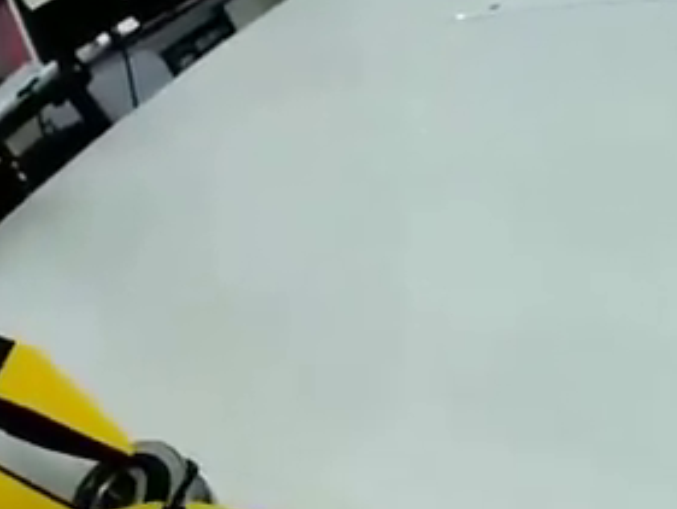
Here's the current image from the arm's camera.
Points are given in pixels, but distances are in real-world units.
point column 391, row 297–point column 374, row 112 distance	0.168 m
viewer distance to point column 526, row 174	0.210 m
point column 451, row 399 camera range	0.142 m
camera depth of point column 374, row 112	0.316 m
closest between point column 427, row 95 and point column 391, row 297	Point column 391, row 297
